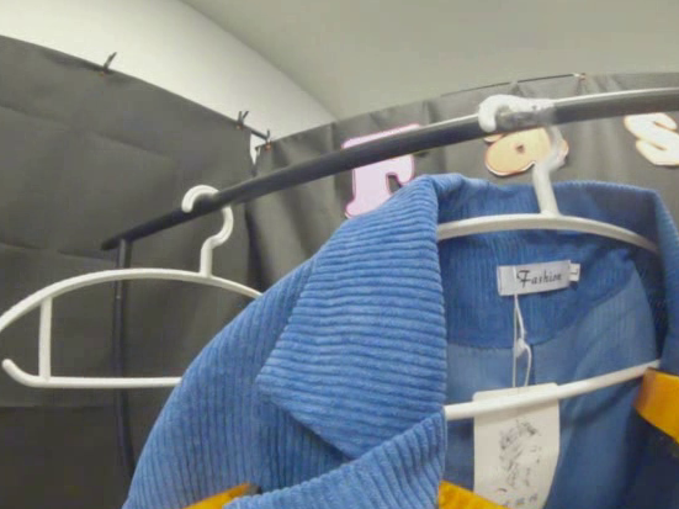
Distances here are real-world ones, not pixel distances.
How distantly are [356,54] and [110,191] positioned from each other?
194.1 centimetres

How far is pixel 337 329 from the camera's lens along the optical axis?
12.1 cm

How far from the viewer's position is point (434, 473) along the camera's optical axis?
3.76 inches

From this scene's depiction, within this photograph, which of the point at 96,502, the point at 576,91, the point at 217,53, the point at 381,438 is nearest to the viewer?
the point at 381,438

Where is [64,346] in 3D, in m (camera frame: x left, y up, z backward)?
(0.651, -0.237, -0.745)

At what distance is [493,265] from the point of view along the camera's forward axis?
0.201 m

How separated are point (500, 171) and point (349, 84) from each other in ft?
6.295

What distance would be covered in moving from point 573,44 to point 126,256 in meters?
2.639

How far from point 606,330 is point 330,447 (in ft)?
0.611

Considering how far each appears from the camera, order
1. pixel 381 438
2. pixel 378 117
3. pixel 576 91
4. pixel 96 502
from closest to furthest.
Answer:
pixel 381 438, pixel 96 502, pixel 576 91, pixel 378 117

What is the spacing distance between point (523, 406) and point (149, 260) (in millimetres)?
1048

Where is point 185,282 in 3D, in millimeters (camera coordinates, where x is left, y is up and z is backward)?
(448, -89, -1082)

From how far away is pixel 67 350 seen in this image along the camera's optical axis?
0.747m

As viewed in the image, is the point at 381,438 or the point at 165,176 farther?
the point at 165,176

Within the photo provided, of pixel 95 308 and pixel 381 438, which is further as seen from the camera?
pixel 95 308

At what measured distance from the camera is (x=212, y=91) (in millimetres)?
1712

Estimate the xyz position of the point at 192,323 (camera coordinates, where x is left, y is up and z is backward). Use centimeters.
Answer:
(42.1, -22.1, -105.9)

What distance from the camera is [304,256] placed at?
1.144 m

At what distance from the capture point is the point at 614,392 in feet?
0.593

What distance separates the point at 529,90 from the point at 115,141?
1294mm

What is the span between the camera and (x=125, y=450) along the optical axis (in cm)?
38.1

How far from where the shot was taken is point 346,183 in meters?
1.199
